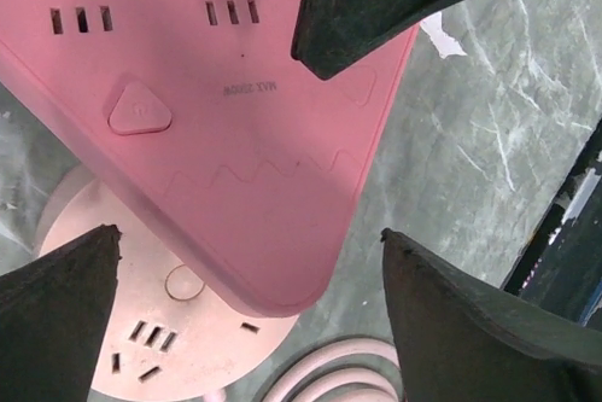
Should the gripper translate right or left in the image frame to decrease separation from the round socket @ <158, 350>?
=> Left
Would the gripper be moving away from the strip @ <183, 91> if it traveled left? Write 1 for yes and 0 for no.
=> 0
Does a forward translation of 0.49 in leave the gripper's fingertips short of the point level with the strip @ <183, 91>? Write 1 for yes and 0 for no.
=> 1
